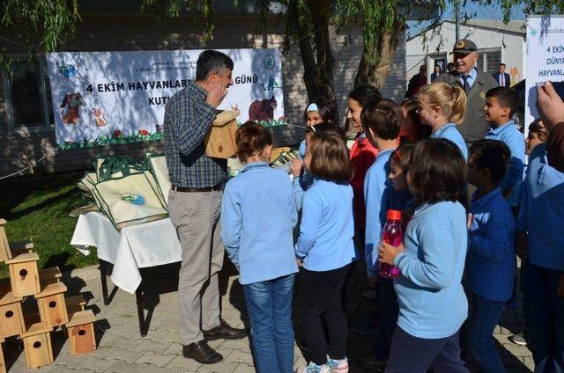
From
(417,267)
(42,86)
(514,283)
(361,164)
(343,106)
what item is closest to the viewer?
(417,267)

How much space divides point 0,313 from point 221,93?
7.13 ft

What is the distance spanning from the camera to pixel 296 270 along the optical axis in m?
3.35

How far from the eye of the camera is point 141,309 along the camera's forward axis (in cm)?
452

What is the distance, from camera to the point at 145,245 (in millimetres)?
4371

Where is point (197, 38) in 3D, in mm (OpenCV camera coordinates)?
(-1983, -3499, 13438)

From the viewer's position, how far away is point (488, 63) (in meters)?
25.9

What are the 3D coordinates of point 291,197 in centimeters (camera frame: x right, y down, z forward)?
(5, 6, 336)

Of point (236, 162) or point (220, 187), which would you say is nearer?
point (220, 187)

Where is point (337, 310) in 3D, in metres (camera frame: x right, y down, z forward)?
(0.35, 0.79, 3.61)

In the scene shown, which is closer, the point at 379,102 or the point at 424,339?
the point at 424,339

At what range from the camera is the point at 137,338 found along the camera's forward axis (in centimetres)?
452

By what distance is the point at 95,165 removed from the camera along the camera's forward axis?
5.13 metres

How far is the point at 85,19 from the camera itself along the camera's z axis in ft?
39.9

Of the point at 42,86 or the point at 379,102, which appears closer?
the point at 379,102

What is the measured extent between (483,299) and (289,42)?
626 cm

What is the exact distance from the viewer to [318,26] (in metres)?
8.08

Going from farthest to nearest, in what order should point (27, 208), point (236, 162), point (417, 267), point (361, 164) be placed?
point (27, 208) > point (236, 162) > point (361, 164) > point (417, 267)

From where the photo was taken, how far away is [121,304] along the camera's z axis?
17.2ft

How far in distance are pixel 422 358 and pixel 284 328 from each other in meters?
1.03

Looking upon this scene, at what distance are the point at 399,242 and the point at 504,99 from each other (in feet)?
6.74

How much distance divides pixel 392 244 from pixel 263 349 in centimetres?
112

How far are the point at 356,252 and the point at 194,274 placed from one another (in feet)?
3.87
